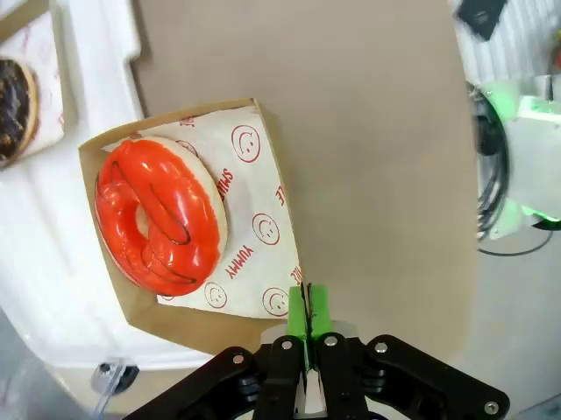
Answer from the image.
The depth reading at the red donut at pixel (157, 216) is 14.2 cm.
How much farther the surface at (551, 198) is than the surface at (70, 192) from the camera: 4.2 cm.
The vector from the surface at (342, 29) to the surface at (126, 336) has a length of 35.6 cm.
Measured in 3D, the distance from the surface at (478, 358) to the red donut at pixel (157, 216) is 163.1 cm.
